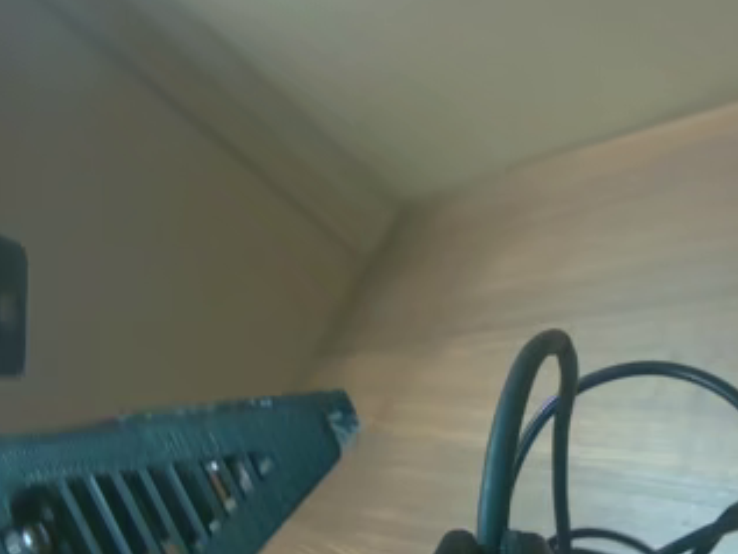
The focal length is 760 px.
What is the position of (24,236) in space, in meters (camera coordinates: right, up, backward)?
(-0.393, 0.047, -0.959)

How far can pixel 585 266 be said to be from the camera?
0.712 m

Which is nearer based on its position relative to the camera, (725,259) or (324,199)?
(725,259)

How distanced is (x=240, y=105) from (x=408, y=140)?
0.236 metres

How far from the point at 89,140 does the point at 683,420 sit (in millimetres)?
794

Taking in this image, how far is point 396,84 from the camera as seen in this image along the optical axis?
3.120ft

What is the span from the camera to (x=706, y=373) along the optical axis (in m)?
0.506

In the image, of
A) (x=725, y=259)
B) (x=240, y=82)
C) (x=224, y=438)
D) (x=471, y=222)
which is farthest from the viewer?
(x=240, y=82)

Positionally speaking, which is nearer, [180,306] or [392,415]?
[392,415]

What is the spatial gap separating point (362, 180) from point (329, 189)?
0.051 m

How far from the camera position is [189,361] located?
101.6 centimetres

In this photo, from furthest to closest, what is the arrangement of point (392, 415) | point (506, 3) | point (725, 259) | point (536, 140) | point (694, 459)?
1. point (536, 140)
2. point (392, 415)
3. point (506, 3)
4. point (725, 259)
5. point (694, 459)

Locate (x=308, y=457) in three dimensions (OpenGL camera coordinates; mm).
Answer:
(-12, -40, -169)

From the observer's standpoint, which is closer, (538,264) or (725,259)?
(725,259)

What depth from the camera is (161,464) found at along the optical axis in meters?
0.164

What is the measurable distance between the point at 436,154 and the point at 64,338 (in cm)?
51.2

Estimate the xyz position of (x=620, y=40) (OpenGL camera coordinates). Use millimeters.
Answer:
(246, 231, -710)

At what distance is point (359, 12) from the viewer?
2.875 feet

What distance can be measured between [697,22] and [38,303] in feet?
2.584

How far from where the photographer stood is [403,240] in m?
1.095

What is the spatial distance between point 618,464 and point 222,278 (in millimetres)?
652

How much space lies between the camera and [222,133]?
107.0 cm

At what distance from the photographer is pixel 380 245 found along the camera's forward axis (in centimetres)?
115.1
